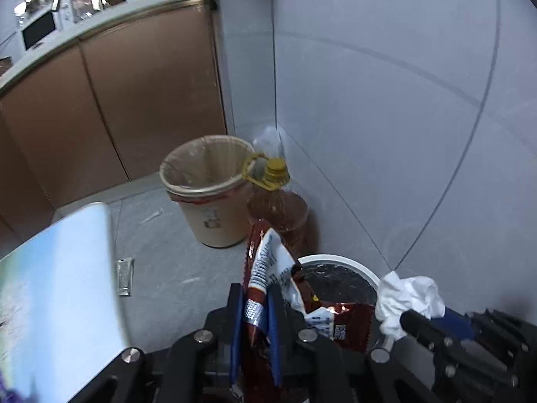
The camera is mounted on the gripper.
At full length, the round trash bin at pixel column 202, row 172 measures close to 0.341 metres.
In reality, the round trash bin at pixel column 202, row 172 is 0.216 metres wide.
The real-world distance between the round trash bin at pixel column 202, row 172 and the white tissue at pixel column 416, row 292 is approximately 0.713 metres.
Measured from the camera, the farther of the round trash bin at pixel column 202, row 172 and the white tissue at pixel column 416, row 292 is the round trash bin.
